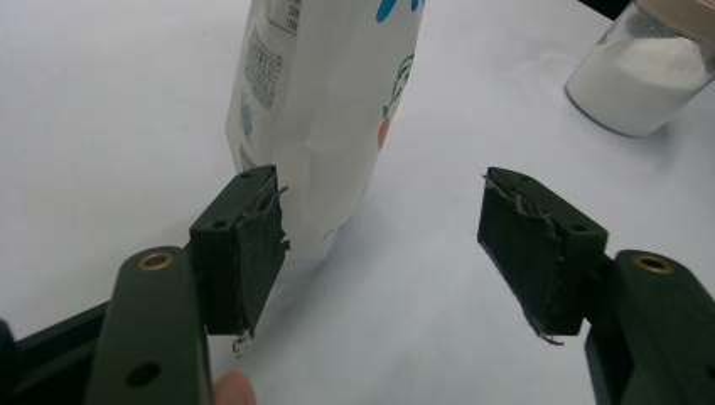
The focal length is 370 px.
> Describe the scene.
A dark two-jaw gripper is open above a plain white surface. A white printed package stands by the left jaw, and a clear container of white powder with a tan lid is at the upper right. A fingertip shows at the bottom edge.
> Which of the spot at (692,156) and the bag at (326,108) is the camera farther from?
spot at (692,156)
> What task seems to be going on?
The open gripper seems to be getting ready to grasp something on the white surface.
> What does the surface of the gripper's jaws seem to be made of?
Dark plastic or rubber-like material
